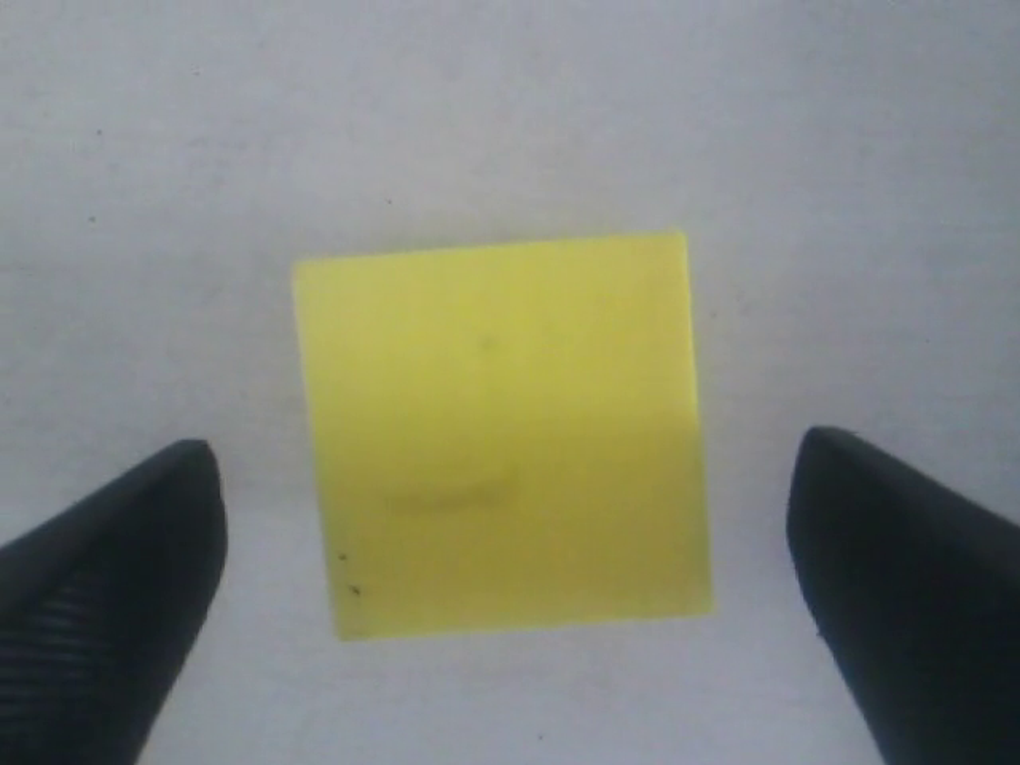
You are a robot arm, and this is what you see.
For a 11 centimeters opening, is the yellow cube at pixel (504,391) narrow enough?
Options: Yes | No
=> Yes
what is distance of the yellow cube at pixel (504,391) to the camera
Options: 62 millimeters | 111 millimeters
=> 111 millimeters
